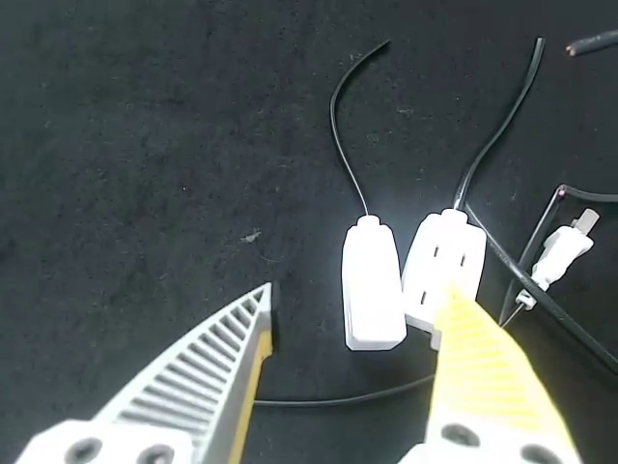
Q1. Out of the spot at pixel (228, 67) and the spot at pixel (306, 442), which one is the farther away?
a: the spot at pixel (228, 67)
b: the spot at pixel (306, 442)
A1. a

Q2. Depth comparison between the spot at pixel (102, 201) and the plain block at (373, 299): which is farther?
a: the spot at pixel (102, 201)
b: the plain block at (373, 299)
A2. a

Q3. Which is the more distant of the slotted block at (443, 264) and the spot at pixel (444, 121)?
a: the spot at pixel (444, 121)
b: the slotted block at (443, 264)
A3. a

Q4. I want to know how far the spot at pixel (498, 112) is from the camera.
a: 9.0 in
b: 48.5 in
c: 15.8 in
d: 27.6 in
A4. a

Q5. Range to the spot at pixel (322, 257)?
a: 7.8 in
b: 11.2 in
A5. a

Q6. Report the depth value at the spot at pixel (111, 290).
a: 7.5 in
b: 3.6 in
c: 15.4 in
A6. a

